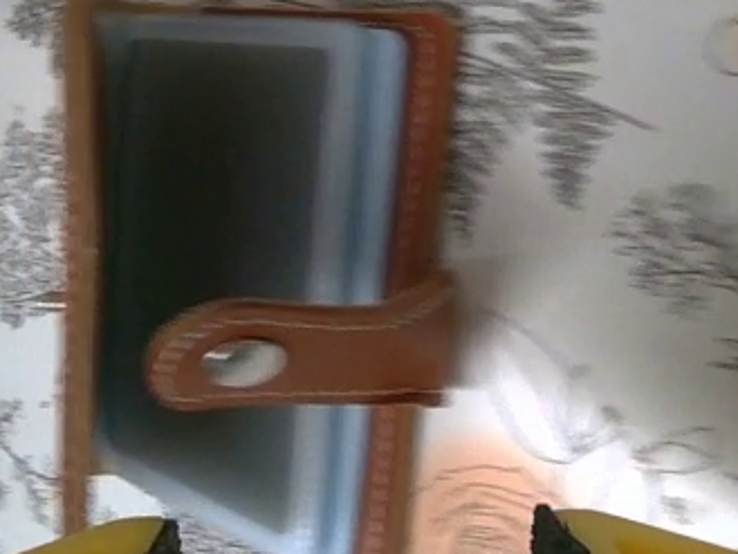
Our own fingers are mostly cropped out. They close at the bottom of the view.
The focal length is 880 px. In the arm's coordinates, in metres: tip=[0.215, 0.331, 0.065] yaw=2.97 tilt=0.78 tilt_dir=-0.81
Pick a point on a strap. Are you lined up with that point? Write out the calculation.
Strap: pixel (299, 351)
Going straight down, the gripper lands at: (570, 445)
Gap right in the picture ≈ -0.021 m
Gap up in the picture ≈ 0.018 m
Picture right, in the arm's axes = (cos(yaw), sin(yaw)) = (cos(2.97), sin(2.97)) = (-0.985, 0.171)
Picture up, in the arm's axes = (-sin(yaw), cos(yaw)) = (-0.171, -0.985)
Move = gap right × picture right + gap up × picture up = -0.021 × (-0.985, 0.171) + 0.018 × (-0.171, -0.985) = (0.018, -0.021) m
Target = tip + move = (0.215, 0.331) + (0.018, -0.021) = (0.233, 0.310) m
Length of the move = √(0.018² + (-0.021)²) = 0.028 m
Lined up (within 0.02 m)? 0.028 ≥ 0.02, so no
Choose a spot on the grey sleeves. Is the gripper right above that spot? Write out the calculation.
Grey sleeves: pixel (218, 274)
Going straight down, the gripper lands at: (570, 445)
Gap right in the picture ≈ -0.062 m
Gap up in the picture ≈ 0.026 m
Picture right, in the arm's axes = (cos(yaw), sin(yaw)) = (cos(2.97), sin(2.97)) = (-0.985, 0.171)
Picture up, in the arm's axes = (-sin(yaw), cos(yaw)) = (-0.171, -0.985)
Move = gap right × picture right + gap up × picture up = -0.062 × (-0.985, 0.171) + 0.026 × (-0.171, -0.985) = (0.057, -0.036) m
Target = tip + move = (0.215, 0.331) + (0.057, -0.036) = (0.272, 0.295) m
Length of the move = √(0.057² + (-0.036)²) = 0.067 m
Lined up (within 0.02 m)? 0.067 ≥ 0.02, so no
